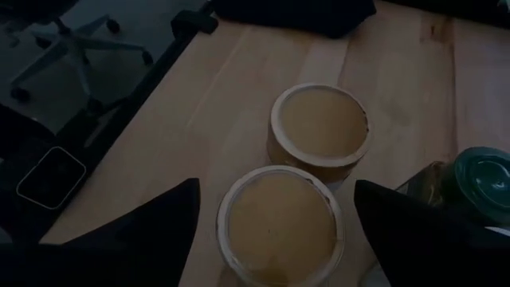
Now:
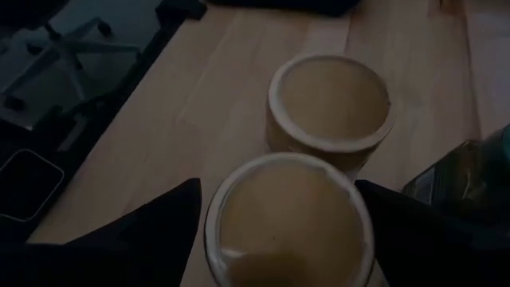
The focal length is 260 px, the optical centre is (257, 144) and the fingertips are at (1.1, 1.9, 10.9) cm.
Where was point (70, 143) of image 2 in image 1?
[91, 140]
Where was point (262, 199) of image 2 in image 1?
[263, 201]
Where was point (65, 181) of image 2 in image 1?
[86, 175]
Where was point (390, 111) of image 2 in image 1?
[368, 136]
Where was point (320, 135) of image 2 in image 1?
[311, 152]
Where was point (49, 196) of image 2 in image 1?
[72, 188]
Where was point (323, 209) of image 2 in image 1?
[309, 211]
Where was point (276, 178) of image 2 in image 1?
[275, 185]
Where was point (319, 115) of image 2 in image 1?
[311, 136]
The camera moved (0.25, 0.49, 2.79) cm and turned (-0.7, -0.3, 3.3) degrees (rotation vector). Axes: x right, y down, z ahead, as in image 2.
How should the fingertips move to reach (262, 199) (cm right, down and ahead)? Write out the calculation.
Match in image 1: (263, 201)
Lens distortion: small
Corrected for the turn = (263, 201) rotated by (0.7, 0.3, -3.3) degrees = (268, 197)
Parallax in x = 268 − 262 = 6 px, too small to triangulate
Depth ≈ 9.3 cm
Right of the camera = (x − centre x) × depth ÷ focal length = (262 − 257) × 9.3 ÷ 260 = 0.2 cm
Down from the camera = (y − centre y) × depth ÷ focal length = (199 − 144) × 9.3 ÷ 260 = 2.0 cm
Offset = (right, down, depth) − fingertips = (0.2, 2.0, 9.3) − (1.1, 1.9, 10.9) = (-0.9, 0.1, -1.6) cm
Is that point where the fingertips would close? yes
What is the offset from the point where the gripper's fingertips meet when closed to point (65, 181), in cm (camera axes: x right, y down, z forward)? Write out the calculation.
Match in image 1: (86, 175)
Lens distortion: small
Corrected for the turn = (86, 175) rotated by (0.7, 0.3, -3.3) degrees = (90, 181)
Parallax in x = 90 − 65 = 25 px
Pixels from centre = 90 − 257 = -167 px
Depth = (focal length × move right − pixels from centre × move ahead) ÷ parallax = (260 × 0.25 − (-167) × 2.79) ÷ 25 = (65 − (-465.93)) ÷ 25 = 530.93 ÷ 25 = 21.2 cm
Right of the camera = (x − centre x) × depth ÷ focal length = (65 − 257) × 21.2 ÷ 260 = -15.7 cm
Down from the camera = (y − centre y) × depth ÷ focal length = (181 − 144) × 21.2 ÷ 260 = 3.0 cm
Offset = (right, down, depth) − fingertips = (-15.7, 3.0, 21.2) − (1.1, 1.9, 10.9) = (-16.8, 1.1, 10.3) cm
Is that point where the fingertips would close? no
